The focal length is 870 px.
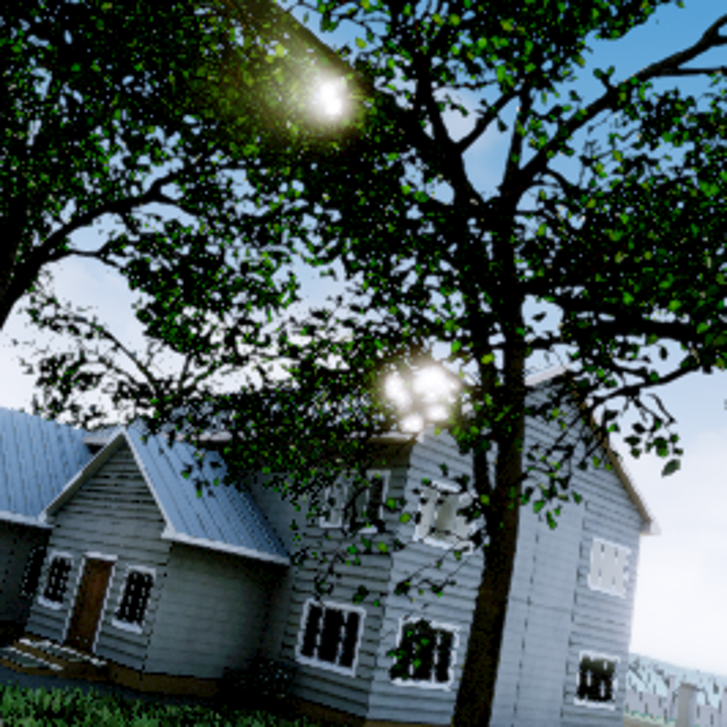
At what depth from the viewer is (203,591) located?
19.6 meters

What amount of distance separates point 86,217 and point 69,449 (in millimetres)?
14904

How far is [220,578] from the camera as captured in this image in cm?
1988

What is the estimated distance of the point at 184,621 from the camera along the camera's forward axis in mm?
19155

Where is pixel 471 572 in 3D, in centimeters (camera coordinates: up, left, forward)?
(-487, -250, 2013)

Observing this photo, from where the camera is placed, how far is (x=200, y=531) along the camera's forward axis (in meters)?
19.3

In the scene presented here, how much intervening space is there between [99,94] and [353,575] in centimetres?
1163

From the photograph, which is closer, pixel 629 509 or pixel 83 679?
pixel 83 679

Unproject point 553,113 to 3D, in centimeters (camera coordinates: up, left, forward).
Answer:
(175, -134, 620)

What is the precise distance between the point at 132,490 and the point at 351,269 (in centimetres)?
1480

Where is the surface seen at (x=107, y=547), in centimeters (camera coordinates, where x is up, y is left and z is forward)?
(-450, 617, 2102)

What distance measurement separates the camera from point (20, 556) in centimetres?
2494

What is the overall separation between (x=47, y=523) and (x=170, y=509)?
20.1 feet

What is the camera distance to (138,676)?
18461 millimetres

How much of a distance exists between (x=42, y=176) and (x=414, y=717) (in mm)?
13014

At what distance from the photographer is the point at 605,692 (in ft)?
77.7

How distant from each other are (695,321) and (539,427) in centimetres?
1359

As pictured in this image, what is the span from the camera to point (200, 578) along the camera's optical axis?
769 inches

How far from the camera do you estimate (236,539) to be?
19.9 meters
